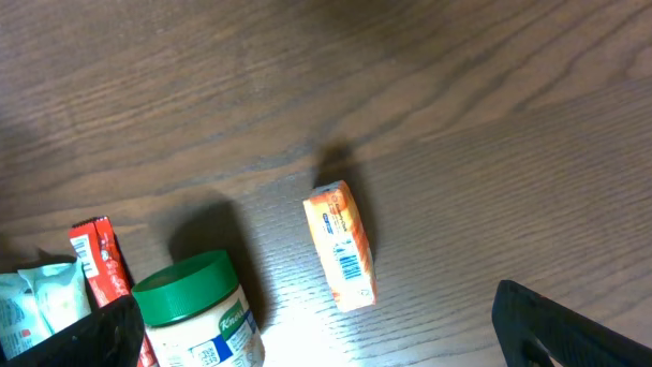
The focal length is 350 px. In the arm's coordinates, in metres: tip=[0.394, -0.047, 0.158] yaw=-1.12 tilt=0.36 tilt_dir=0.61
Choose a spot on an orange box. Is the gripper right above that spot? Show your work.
Orange box: at (337, 230)
Spot straight below the gripper: (321, 236)
Offset right in the image ≈ 0.010 m
Offset up in the image ≈ 0.004 m
Image right, in the arm's axes = (cos(yaw), sin(yaw)) = (cos(-1.12), sin(-1.12)) = (0.436, -0.900)
Image up, in the arm's axes = (-sin(yaw), cos(yaw)) = (0.900, 0.436)
Move = offset right * image right + offset up * image up = 0.010 * (0.436, -0.900) + 0.004 * (0.900, 0.436) = (0.008, -0.007) m
Target = tip + move = (0.394, -0.047) + (0.008, -0.007) = (0.402, -0.054) m
Length of the move = sqrt(0.008^2 + (-0.007)^2) = 0.011 m
Lined up (within 0.02 m)? 0.011 < 0.02, so yes
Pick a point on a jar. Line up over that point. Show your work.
Jar: at (201, 326)
Spot straight below the gripper: (321, 236)
Offset right in the image ≈ -0.072 m
Offset up in the image ≈ -0.055 m
Image right, in the arm's axes = (cos(yaw), sin(yaw)) = (cos(-1.12), sin(-1.12)) = (0.436, -0.900)
Image up, in the arm's axes = (-sin(yaw), cos(yaw)) = (0.900, 0.436)
Move = offset right * image right + offset up * image up = -0.072 * (0.436, -0.900) + (-0.055) * (0.900, 0.436) = (-0.081, 0.041) m
Target = tip + move = (0.394, -0.047) + (-0.081, 0.041) = (0.313, -0.006) m
Length of the move = sqrt((-0.081)^2 + 0.041^2) = 0.091 m
Lined up to begin with (within 0.02 m)? 0.091 >= 0.02, so no
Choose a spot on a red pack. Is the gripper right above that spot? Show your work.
Red pack: at (91, 234)
Spot straight below the gripper: (321, 236)
Offset right in the image ≈ -0.180 m
Offset up in the image ≈ -0.012 m
Image right, in the arm's axes = (cos(yaw), sin(yaw)) = (cos(-1.12), sin(-1.12)) = (0.436, -0.900)
Image up, in the arm's axes = (-sin(yaw), cos(yaw)) = (0.900, 0.436)
Move = offset right * image right + offset up * image up = -0.180 * (0.436, -0.900) + (-0.012) * (0.900, 0.436) = (-0.089, 0.157) m
Target = tip + move = (0.394, -0.047) + (-0.089, 0.157) = (0.305, 0.110) m
Length of the move = sqrt((-0.089)^2 + 0.157^2) = 0.180 m
Lined up (within 0.02 m)? 0.180 >= 0.02, so no
